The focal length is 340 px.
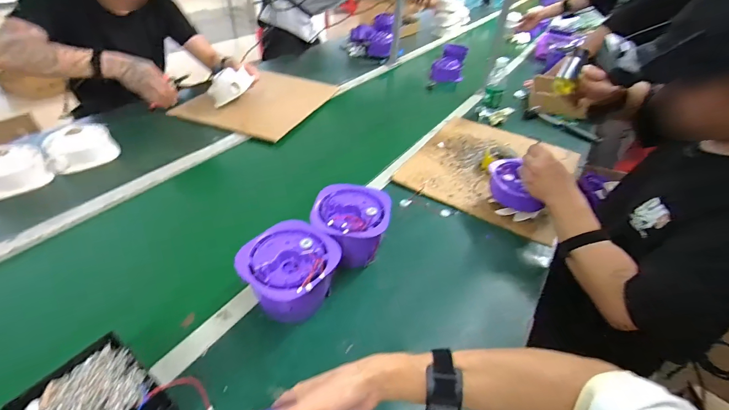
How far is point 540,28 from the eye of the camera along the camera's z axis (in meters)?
2.402

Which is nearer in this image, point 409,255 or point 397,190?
point 409,255

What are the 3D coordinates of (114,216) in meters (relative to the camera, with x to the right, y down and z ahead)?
(-0.649, 0.031, 0.881)

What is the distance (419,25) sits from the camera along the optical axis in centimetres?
196.7

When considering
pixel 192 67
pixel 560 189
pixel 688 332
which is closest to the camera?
pixel 560 189

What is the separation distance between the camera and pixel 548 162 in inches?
25.50

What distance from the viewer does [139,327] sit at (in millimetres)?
899

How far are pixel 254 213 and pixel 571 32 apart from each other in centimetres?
240.1

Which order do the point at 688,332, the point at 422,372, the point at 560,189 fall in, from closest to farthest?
the point at 422,372, the point at 560,189, the point at 688,332

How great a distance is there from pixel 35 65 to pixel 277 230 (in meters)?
0.842

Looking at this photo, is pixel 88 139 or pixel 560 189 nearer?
pixel 560 189

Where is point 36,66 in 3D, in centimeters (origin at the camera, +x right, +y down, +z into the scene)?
(-83.2, -35.1, 86.1)

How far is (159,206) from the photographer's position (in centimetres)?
95.1

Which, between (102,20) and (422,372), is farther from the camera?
(102,20)

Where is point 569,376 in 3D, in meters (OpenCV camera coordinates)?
(0.196, 0.164, 0.324)

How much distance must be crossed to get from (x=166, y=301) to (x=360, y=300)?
64.7cm

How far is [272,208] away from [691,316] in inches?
42.17

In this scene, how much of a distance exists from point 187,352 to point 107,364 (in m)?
0.096

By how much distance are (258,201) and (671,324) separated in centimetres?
109.2

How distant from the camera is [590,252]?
22.63 inches

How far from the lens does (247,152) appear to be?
102.4 centimetres

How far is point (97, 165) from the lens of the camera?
0.841 meters

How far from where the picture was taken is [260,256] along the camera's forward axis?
0.529m
